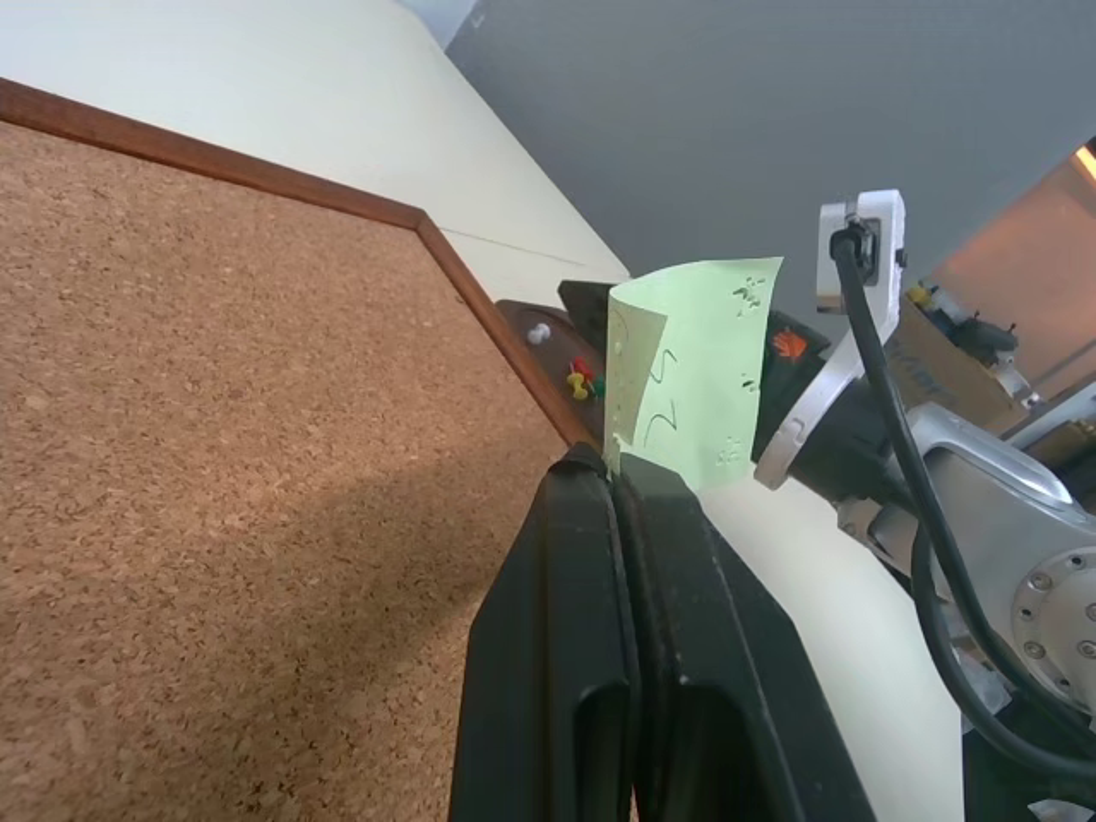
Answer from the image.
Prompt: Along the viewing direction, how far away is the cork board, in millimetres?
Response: Its depth is about 156 mm.

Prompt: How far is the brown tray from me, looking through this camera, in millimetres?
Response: Maybe 323 mm.

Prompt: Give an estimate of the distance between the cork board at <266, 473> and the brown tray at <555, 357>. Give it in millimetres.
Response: approx 186 mm

